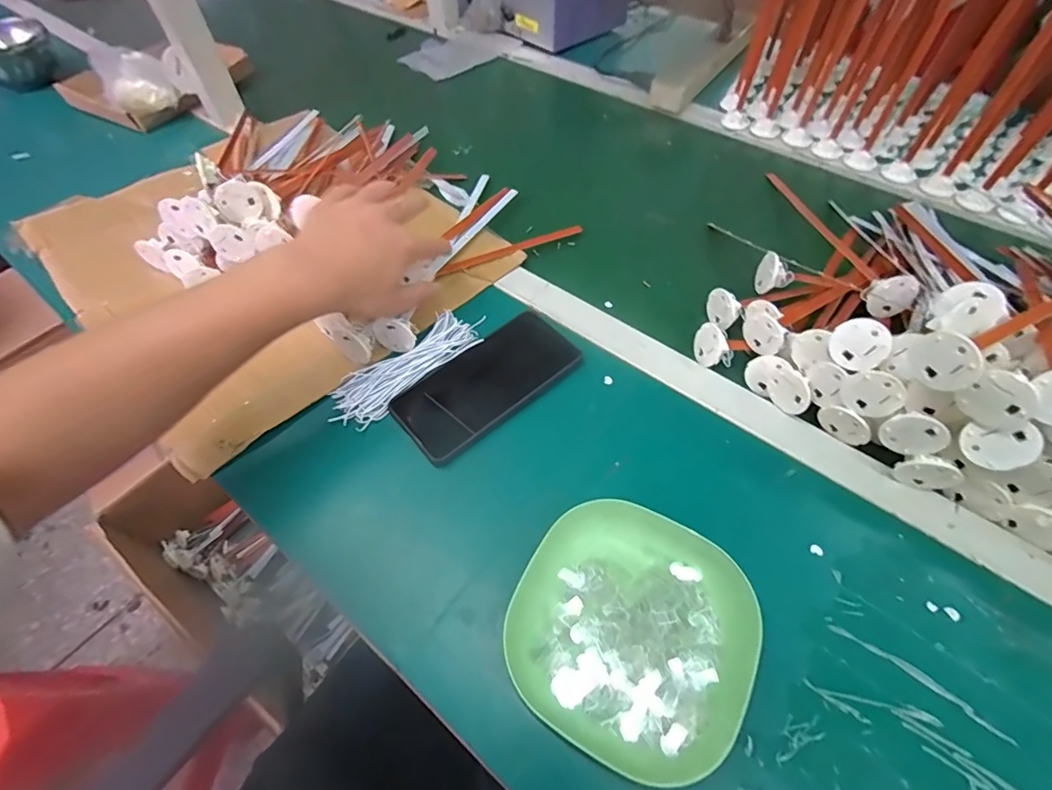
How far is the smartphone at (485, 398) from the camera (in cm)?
42.3
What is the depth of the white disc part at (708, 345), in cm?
43.7
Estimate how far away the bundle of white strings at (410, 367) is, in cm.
43.7
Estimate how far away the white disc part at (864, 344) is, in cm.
36.4
